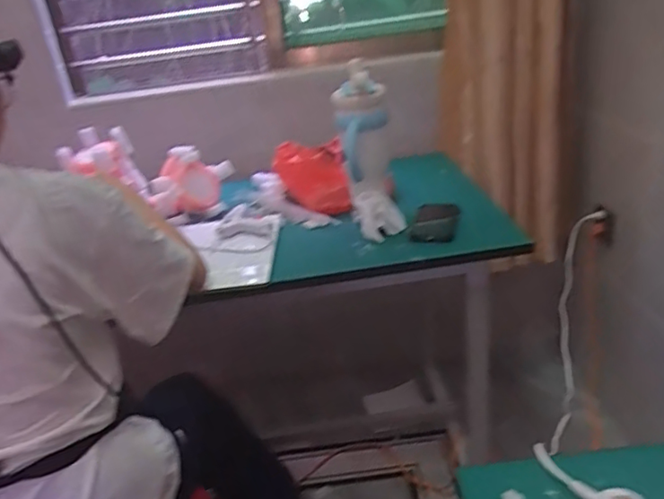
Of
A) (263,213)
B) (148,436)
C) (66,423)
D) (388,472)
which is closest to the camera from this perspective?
(66,423)

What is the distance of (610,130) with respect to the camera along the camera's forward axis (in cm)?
137.5

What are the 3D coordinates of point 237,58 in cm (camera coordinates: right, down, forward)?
(-29.0, -58.5, 172.7)

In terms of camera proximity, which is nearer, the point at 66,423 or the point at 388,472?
the point at 66,423

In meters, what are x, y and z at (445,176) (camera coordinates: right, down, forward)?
(0.262, -0.169, 1.301)

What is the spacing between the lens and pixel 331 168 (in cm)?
116.4

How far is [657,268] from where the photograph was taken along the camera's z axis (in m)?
1.322

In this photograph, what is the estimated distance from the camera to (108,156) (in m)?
1.242

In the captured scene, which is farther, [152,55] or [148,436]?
[152,55]

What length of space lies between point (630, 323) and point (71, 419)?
52.00 inches

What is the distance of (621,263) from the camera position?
4.771ft

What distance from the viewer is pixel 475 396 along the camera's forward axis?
115.9 centimetres

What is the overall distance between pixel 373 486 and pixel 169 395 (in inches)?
24.55

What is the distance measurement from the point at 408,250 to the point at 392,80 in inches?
24.50

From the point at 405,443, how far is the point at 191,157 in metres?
0.977

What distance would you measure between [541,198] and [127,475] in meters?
1.225

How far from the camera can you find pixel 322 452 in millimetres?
1574

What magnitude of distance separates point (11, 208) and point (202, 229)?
568mm

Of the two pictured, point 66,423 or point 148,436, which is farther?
point 148,436

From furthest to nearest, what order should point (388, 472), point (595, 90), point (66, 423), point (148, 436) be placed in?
point (388, 472) → point (595, 90) → point (148, 436) → point (66, 423)

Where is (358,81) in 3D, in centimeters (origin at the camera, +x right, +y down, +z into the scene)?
(4.7, -30.0, 100.3)

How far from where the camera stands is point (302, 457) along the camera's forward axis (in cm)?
156.3

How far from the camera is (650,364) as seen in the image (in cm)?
137.2
